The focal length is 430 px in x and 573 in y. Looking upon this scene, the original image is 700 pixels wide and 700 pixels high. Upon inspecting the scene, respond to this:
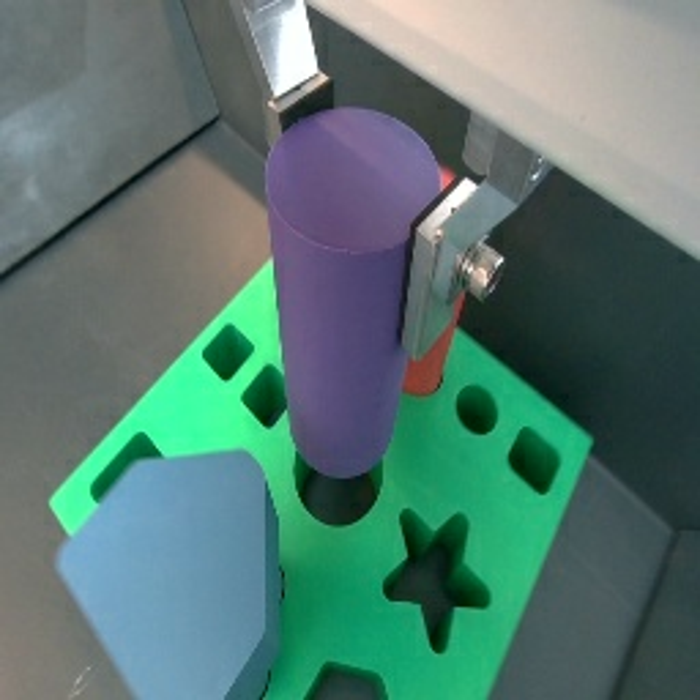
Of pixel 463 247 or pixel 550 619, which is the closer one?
pixel 463 247

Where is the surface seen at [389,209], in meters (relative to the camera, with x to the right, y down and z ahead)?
(0.013, -0.029, 0.118)

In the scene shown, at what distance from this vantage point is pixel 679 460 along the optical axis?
0.267 m

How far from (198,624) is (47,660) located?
20.1 cm

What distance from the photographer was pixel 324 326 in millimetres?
133

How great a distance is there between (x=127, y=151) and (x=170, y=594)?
38.8 cm

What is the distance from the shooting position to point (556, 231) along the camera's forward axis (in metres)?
0.265

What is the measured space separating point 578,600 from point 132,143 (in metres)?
0.476

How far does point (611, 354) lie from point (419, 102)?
0.181 metres

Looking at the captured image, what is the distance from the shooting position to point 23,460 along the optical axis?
305 mm

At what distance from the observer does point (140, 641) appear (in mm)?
124

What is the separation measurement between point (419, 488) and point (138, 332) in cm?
24.8

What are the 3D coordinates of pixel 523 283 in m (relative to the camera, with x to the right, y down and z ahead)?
(0.126, -0.035, 0.296)

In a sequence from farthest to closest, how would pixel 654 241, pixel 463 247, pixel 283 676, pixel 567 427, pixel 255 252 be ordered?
pixel 255 252 → pixel 567 427 → pixel 654 241 → pixel 283 676 → pixel 463 247

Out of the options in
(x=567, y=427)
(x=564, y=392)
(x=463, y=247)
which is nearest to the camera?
(x=463, y=247)

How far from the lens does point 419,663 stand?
0.210 meters

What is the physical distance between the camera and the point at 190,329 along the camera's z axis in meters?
0.352

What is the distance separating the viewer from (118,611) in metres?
0.127

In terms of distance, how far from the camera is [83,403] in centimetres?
32.4

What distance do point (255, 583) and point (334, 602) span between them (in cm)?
10.4

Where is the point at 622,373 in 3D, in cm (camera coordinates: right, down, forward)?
(18.0, 1.1, 27.2)

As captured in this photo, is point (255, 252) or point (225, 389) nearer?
point (225, 389)

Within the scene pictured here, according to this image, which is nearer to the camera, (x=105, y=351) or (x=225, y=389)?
(x=225, y=389)
